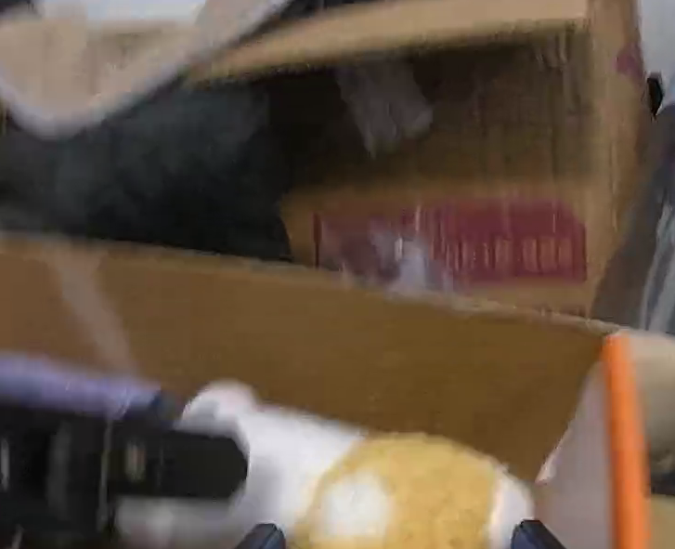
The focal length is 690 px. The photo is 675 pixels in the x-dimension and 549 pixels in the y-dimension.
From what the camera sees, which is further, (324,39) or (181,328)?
(324,39)

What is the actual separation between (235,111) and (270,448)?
0.148 m

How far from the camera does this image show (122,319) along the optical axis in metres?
0.230

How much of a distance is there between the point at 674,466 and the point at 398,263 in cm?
16.4

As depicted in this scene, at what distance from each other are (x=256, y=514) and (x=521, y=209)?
242mm

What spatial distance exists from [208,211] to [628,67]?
0.239m

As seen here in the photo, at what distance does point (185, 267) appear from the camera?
0.702 ft

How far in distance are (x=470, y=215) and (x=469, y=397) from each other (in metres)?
0.176

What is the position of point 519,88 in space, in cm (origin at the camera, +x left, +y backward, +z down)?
(-9.2, -34.3, -9.9)

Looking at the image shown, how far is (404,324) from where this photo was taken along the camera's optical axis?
200mm

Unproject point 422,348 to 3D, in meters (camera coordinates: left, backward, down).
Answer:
(-0.025, -0.201, 0.022)

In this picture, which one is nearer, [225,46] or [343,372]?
[343,372]

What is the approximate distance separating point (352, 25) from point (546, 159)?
0.394 ft

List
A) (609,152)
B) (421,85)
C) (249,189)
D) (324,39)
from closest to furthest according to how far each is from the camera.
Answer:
(249,189)
(324,39)
(609,152)
(421,85)

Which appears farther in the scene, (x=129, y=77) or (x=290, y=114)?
(x=290, y=114)

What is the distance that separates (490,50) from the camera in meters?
0.344

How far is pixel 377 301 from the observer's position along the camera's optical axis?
0.199 meters

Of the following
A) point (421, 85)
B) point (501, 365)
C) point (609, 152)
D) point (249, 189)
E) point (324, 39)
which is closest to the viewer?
point (501, 365)

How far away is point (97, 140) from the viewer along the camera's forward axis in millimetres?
288

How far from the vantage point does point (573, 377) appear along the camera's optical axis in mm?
192

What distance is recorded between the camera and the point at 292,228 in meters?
0.393

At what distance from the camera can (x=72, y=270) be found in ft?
0.747

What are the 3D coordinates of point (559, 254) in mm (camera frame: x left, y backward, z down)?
(-115, -348, -12)
